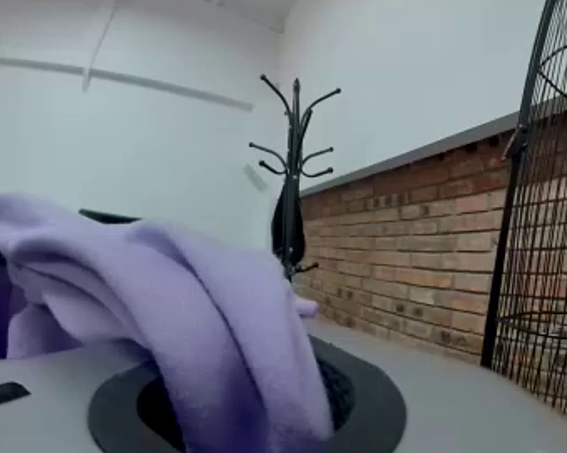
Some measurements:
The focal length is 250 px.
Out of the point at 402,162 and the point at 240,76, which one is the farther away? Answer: The point at 240,76 is the farther one.
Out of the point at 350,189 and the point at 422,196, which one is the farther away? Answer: The point at 350,189 is the farther one.
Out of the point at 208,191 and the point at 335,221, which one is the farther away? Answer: The point at 208,191 is the farther one.
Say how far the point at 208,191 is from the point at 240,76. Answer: 0.9 meters
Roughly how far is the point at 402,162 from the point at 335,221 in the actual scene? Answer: roughly 0.5 meters
